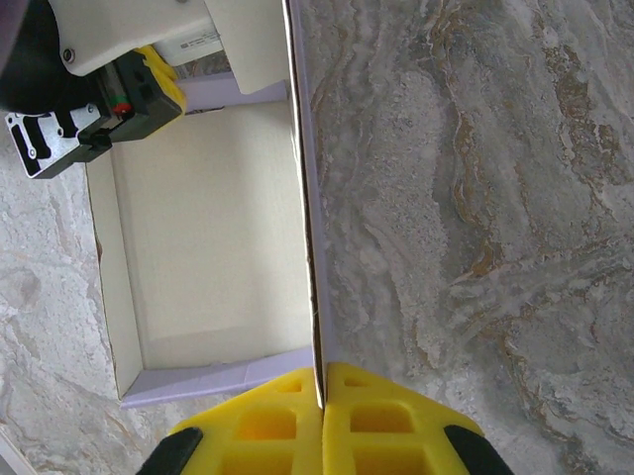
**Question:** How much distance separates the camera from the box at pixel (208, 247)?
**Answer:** 11.3 inches

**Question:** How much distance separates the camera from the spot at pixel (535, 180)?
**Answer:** 11.8 inches

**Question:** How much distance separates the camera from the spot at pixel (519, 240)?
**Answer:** 11.7 inches

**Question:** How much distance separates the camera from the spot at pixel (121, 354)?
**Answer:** 10.7 inches

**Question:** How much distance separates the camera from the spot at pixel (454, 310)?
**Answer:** 11.5 inches

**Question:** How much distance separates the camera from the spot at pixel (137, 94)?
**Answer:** 7.2 inches

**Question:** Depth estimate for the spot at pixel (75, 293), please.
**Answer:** 11.2 inches

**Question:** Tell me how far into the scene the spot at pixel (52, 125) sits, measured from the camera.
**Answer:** 7.1 inches

